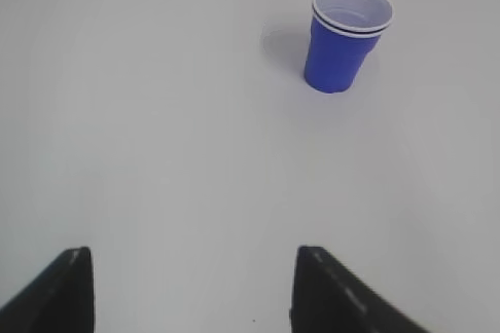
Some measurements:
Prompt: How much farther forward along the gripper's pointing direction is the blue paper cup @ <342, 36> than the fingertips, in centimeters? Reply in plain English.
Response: The forward distance from the fingertips along the gripper's pointing direction to the blue paper cup @ <342, 36> is 36.2 centimeters.

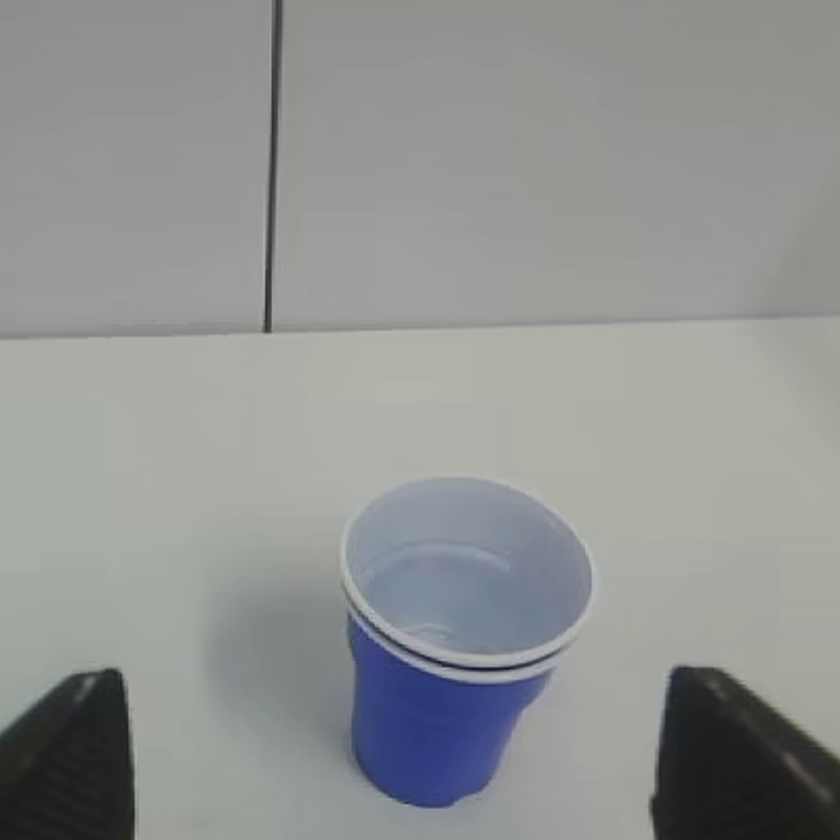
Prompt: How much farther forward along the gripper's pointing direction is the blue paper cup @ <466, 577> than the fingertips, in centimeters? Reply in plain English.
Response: The forward distance from the fingertips along the gripper's pointing direction to the blue paper cup @ <466, 577> is 19.2 centimeters.

